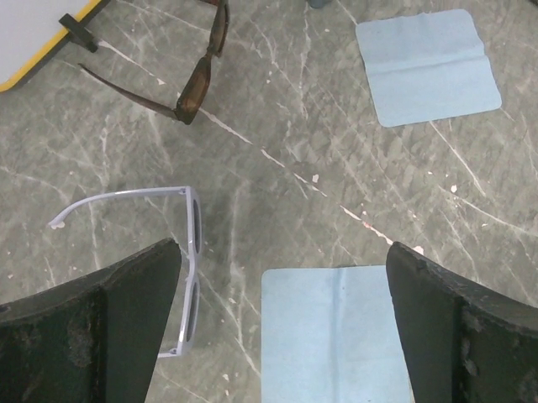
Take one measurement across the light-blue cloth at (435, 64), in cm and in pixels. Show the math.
Real span ≈ 13.9 cm
Opposite edges: (368, 76), (486, 56)
Span in pixels = √((486 − 368)² + (76 − 56)²) = 120 px
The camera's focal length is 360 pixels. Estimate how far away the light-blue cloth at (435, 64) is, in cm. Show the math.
Distance = focal length × real span ÷ span in pixels = 360 × 13.9 ÷ 120 = 41.7 cm
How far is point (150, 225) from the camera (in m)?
0.358
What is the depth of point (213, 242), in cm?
35.5
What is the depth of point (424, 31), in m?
0.414
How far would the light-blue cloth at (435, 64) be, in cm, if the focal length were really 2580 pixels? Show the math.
Distance = focal length × real span ÷ span in pixels = 2580 × 13.9 ÷ 120 = 298.9 cm
